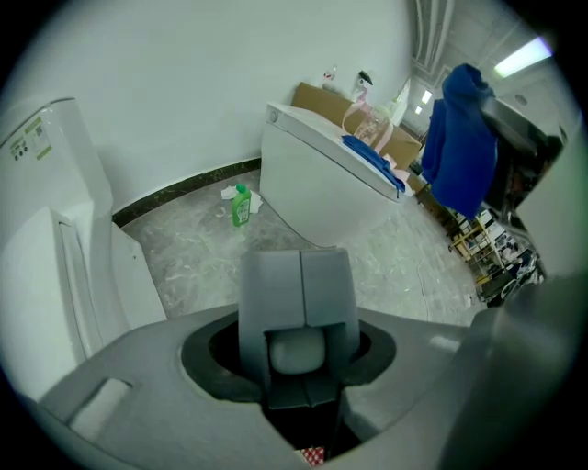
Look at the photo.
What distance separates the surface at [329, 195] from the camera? Approximately 19.5 inches
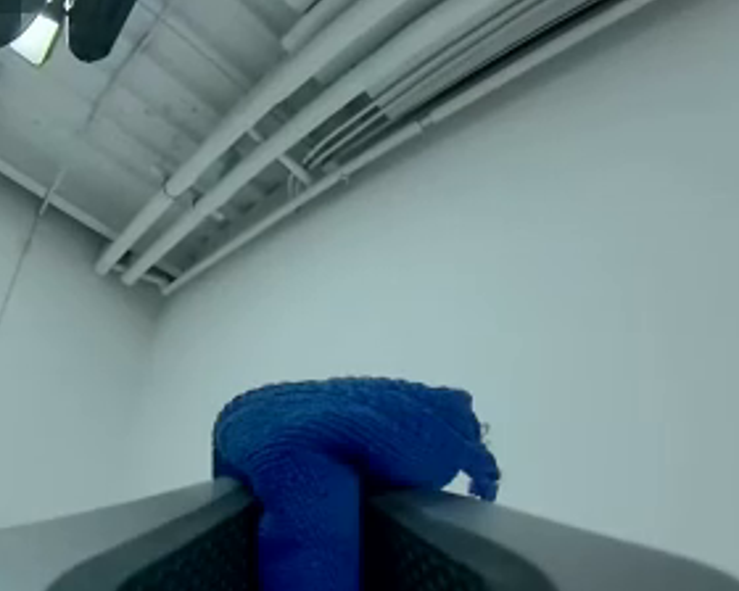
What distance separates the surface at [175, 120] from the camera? Approximately 67.0 inches
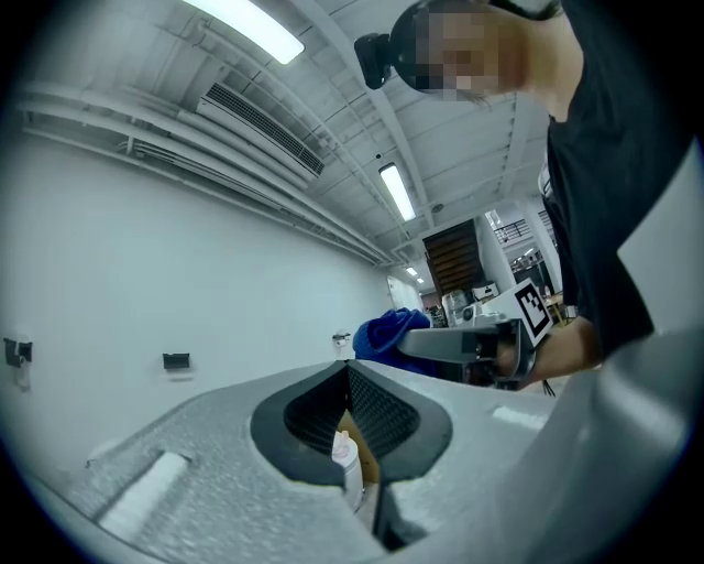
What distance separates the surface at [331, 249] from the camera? Approximately 110.9 inches
